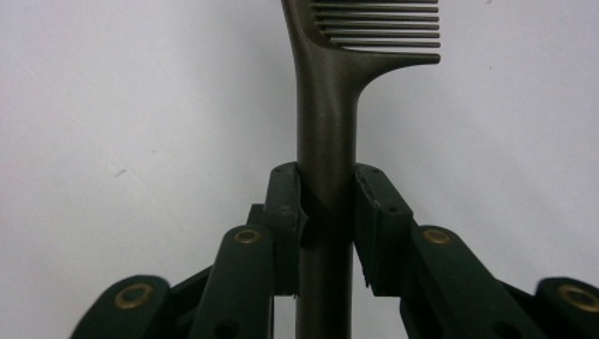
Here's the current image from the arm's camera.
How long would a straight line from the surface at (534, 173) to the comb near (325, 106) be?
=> About 6.5 inches
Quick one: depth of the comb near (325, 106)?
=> About 3.1 inches
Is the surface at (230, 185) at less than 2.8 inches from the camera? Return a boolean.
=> False
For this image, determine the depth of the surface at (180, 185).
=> About 6.2 inches
